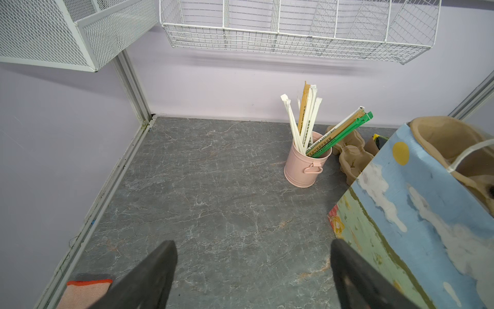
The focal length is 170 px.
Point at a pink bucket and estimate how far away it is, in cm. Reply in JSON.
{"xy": [302, 168], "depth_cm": 42.4}
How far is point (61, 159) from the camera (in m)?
0.38
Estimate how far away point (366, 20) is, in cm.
47.4
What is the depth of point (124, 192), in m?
0.44
